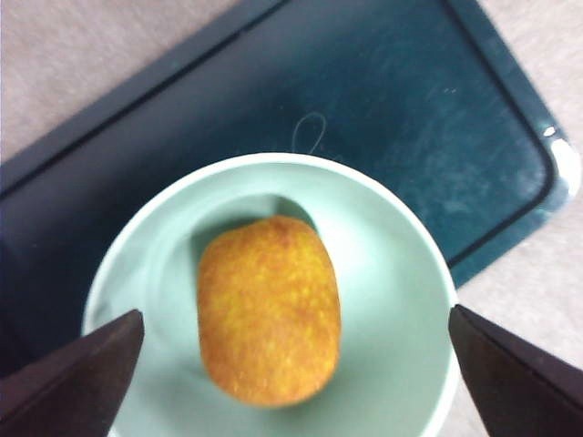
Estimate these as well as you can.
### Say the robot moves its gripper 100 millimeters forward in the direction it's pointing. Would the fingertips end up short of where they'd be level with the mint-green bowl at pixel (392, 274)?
No

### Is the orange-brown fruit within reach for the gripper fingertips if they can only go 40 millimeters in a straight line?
Yes

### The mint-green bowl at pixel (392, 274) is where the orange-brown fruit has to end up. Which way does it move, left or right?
Right

